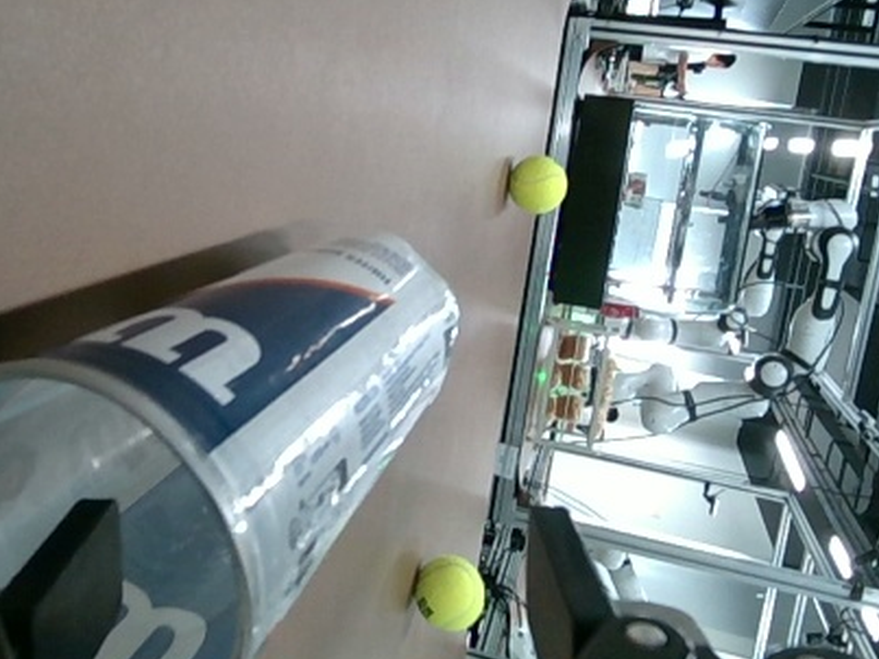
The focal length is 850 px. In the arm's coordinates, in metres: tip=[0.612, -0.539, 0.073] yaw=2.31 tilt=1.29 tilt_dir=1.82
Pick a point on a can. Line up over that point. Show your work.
Can: at (262, 391)
Spot straight below the gripper: (294, 557)
Error right in the image ≈ 0.018 m, ignoring height (the point only appears left of the landing spot because of the viewpoint)
Error up in the image ≈ 0.026 m
Image right, in the arm's axes = (cos(yaw), sin(yaw)) = (cos(2.31), sin(2.31)) = (-0.674, 0.739)
Image up, in the arm's axes = (-sin(yaw), cos(yaw)) = (-0.739, -0.674)
Move = error right × image right + error up × image up = 0.018 × (-0.674, 0.739) + 0.026 × (-0.739, -0.674) = (-0.031, -0.004) m
New position = tip + move = (0.612, -0.539) + (-0.031, -0.004) = (0.581, -0.543) m
Length of the move = √((-0.031)² + (-0.004)²) = 0.031 m
Lined up before moving (within 0.02 m)? 0.031 ≥ 0.02, so no
